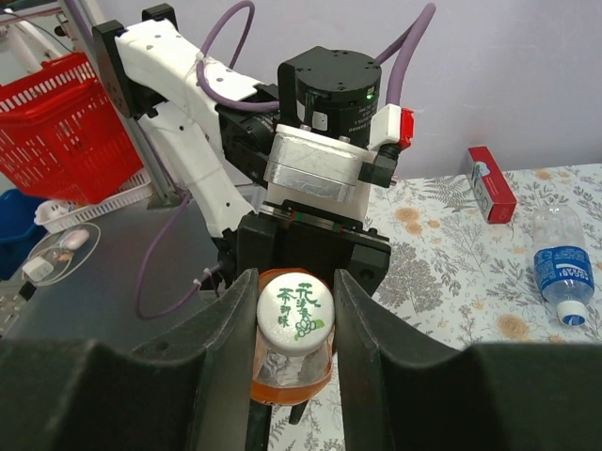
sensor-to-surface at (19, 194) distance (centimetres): 163.8
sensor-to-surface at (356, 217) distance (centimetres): 21.8
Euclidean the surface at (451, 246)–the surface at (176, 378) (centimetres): 65.8
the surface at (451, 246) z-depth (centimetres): 64.7
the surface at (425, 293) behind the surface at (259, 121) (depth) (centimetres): 26.5
